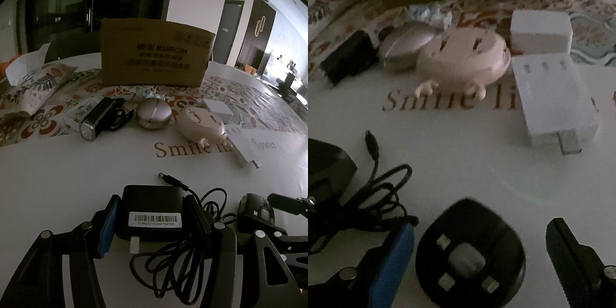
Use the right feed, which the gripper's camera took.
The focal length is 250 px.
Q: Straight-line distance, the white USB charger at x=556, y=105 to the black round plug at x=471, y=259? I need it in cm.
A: roughly 10.7cm
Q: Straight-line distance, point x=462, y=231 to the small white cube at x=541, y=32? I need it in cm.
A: roughly 16.7cm
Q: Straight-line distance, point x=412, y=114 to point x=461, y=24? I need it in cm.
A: roughly 12.9cm
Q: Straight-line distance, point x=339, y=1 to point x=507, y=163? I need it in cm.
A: roughly 40.3cm
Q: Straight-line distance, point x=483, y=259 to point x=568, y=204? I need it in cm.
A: roughly 6.3cm
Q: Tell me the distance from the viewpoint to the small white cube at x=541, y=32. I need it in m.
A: About 0.183m.
